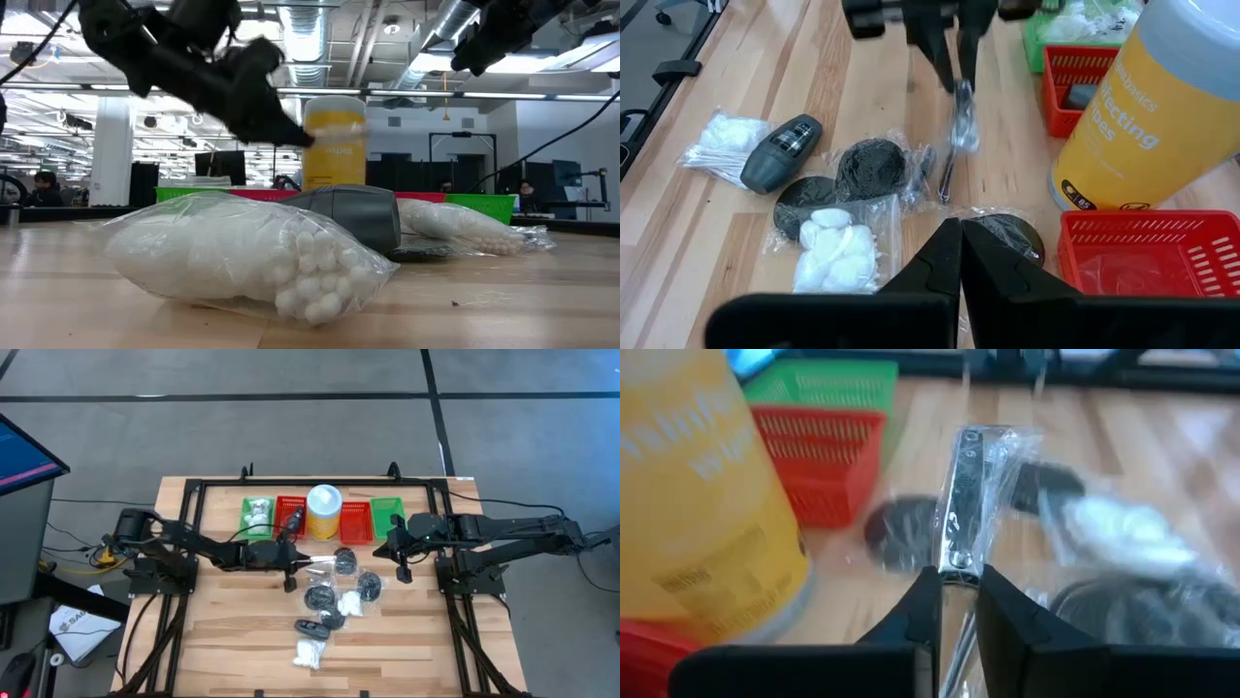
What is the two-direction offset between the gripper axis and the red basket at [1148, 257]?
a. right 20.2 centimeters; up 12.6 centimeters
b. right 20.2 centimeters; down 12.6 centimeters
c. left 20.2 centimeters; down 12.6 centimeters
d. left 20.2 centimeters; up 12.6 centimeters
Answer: b
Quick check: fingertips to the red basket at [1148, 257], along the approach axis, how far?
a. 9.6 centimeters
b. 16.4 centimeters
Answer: b
